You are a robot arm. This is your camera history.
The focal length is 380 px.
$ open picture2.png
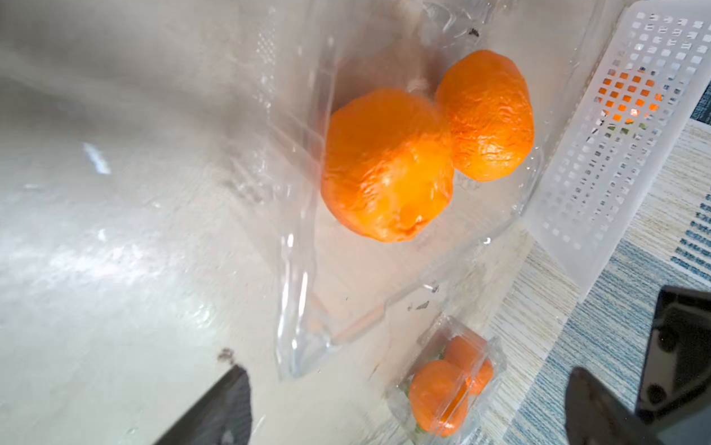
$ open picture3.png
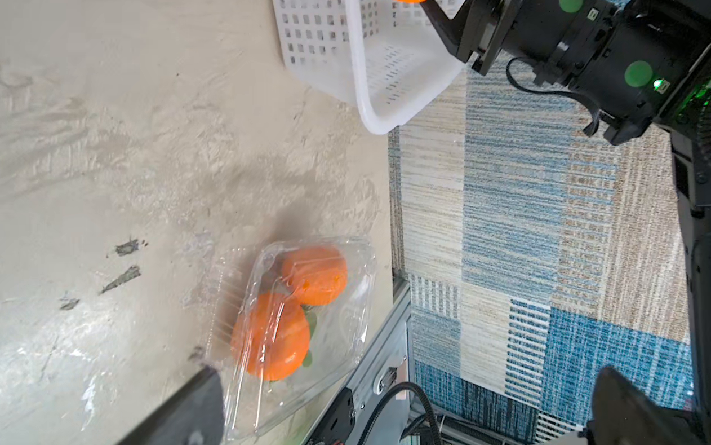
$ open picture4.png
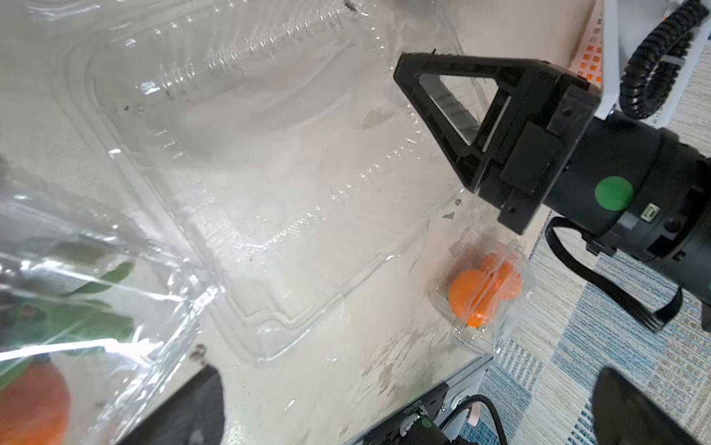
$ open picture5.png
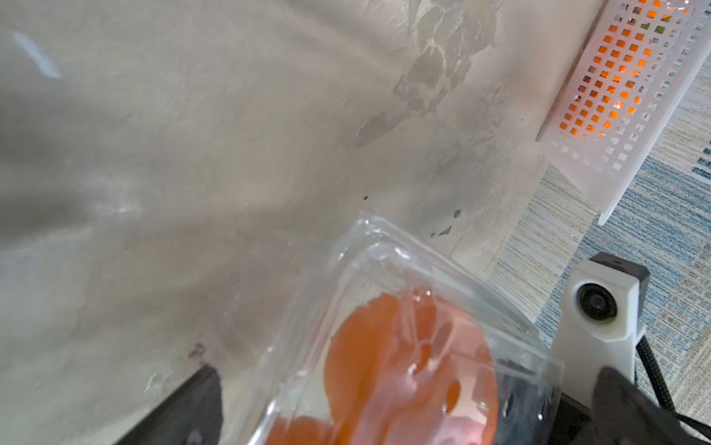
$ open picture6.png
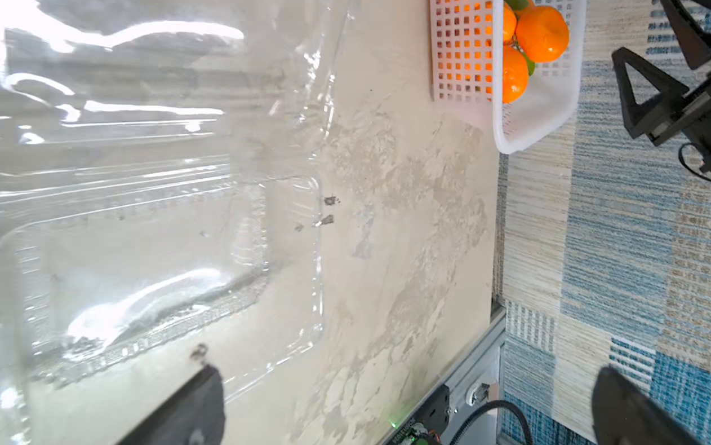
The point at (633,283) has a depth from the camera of 537 mm.
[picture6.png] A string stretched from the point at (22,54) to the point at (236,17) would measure 113 mm.
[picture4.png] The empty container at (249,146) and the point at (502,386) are 808 mm apart.
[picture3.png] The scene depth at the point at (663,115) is 208 mm.
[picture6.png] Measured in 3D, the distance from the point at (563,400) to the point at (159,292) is 706 mm.
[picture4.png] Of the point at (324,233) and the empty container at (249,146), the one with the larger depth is the point at (324,233).
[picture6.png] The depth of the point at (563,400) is 690 mm.
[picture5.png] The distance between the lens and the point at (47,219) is 96 mm.
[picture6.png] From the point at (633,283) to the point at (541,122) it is 305 mm.
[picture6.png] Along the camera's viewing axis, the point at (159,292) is 278 mm out.
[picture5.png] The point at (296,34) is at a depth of 111 mm.
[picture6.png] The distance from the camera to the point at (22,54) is 201 mm.
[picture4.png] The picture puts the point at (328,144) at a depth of 265 mm.
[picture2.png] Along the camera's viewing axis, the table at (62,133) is 102 mm out.
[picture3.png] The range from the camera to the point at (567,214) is 498 mm.
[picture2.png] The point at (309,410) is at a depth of 291 mm.
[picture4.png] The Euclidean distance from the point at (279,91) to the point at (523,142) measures 141 mm.
